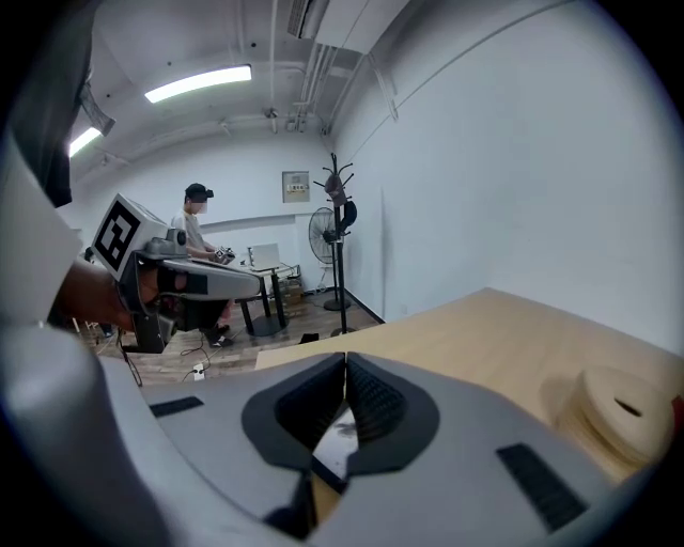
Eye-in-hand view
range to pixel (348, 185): 7.0 feet
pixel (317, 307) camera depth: 7.8 feet
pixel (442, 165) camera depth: 2.5 feet
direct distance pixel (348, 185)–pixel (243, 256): 6.8 feet
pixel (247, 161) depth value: 6.9 feet
